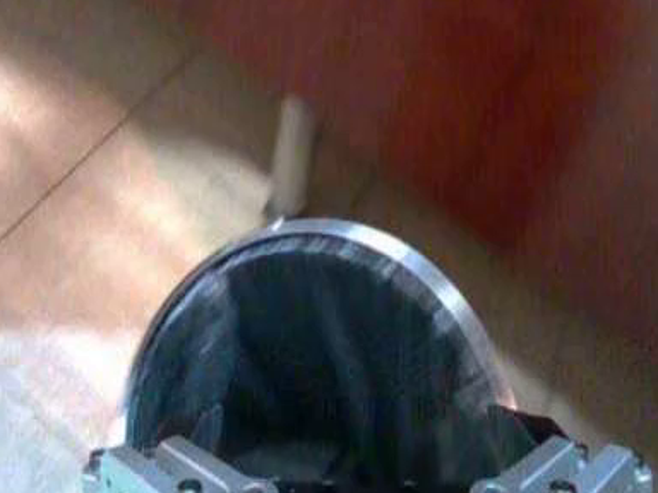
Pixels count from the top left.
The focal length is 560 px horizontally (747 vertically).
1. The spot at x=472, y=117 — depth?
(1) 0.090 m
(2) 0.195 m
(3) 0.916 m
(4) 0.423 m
4
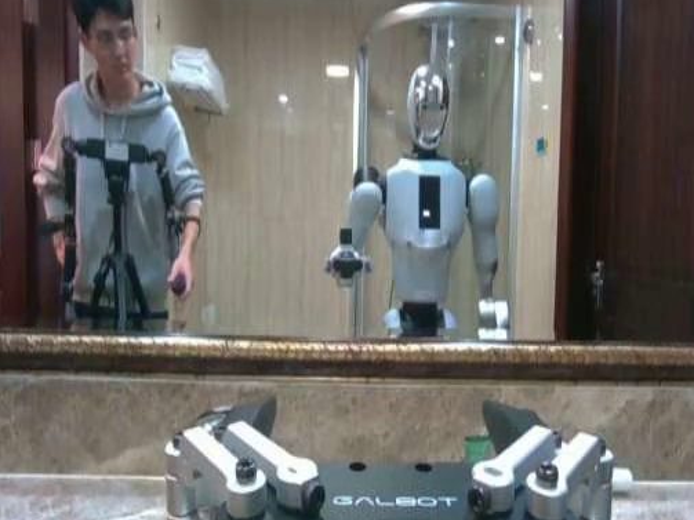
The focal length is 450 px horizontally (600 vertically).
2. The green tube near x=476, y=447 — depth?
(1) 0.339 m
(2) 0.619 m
1
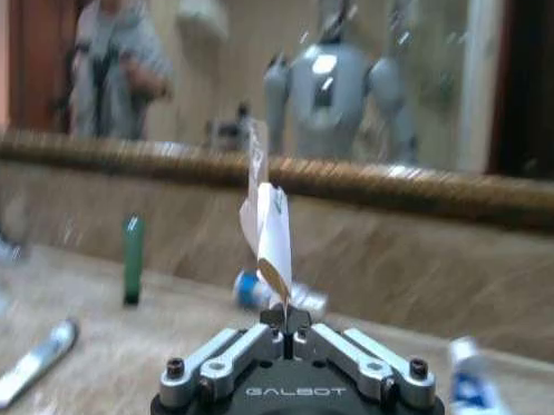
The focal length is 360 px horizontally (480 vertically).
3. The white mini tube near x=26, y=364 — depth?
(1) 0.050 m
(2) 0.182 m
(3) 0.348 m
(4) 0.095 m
3
